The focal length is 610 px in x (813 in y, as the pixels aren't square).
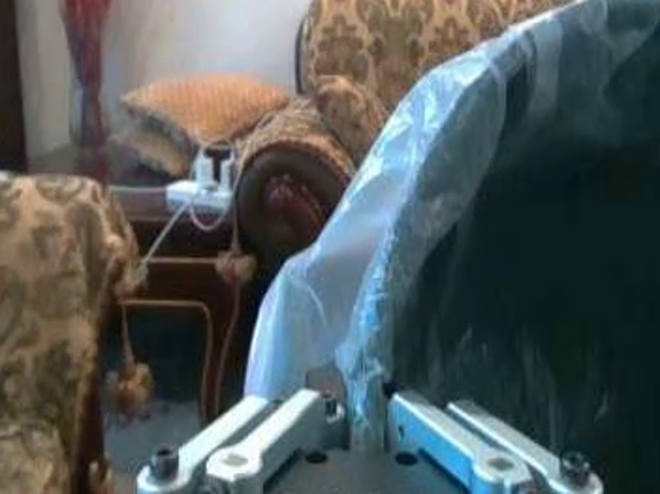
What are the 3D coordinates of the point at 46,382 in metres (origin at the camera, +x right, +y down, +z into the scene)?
(-0.442, 0.157, 0.941)

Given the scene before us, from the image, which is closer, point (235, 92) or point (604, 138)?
point (604, 138)

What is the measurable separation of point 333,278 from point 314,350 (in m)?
0.018

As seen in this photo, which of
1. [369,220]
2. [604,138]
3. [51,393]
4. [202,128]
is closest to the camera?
[369,220]

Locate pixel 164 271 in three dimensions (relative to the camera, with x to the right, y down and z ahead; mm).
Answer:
(-431, 45, 1574)

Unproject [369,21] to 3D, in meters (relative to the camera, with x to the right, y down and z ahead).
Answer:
(0.131, -0.559, 1.944)

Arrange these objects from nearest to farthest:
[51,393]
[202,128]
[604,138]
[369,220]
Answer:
[369,220], [604,138], [51,393], [202,128]

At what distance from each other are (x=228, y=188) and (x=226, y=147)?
5.92 inches

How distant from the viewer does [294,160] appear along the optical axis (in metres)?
1.417

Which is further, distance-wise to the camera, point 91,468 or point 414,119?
point 91,468

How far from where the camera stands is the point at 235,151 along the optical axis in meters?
1.623

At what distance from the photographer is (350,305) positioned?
18.5 centimetres

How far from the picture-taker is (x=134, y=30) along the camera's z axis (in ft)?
7.474

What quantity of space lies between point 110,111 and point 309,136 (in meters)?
1.188

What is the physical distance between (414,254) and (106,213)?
3.185 feet

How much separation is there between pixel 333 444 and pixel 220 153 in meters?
1.526

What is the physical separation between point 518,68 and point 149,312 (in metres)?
1.526

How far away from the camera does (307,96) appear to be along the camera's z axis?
1.640 metres

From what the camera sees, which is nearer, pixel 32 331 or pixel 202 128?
pixel 32 331

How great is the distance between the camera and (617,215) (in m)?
0.258

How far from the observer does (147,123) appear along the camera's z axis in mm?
1873

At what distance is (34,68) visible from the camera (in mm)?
2322

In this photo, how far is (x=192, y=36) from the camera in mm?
2273
